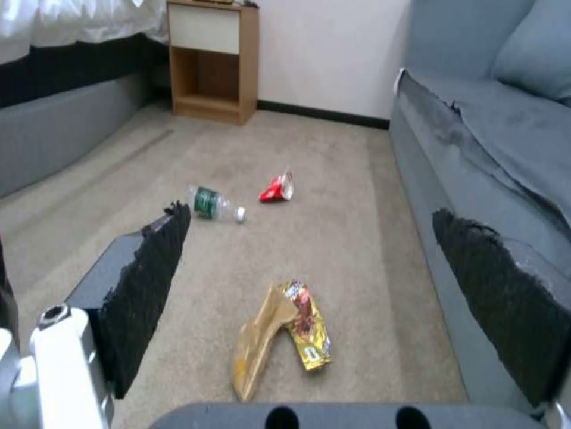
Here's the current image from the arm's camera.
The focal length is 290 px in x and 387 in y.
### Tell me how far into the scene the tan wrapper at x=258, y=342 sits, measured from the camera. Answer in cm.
about 50.4 cm

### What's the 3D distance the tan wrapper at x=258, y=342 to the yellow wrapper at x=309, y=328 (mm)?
about 121 mm

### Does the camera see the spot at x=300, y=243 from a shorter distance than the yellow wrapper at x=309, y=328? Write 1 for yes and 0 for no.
0

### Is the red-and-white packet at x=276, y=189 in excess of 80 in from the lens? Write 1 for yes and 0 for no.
0

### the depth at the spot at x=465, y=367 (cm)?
about 52.8 cm

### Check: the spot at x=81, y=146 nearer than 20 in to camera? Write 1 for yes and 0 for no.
0

